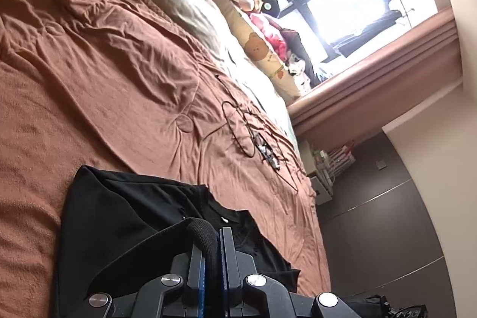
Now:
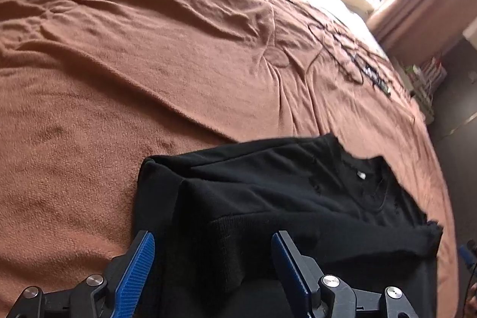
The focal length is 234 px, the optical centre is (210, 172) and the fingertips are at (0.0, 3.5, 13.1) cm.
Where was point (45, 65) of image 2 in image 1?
[33, 77]
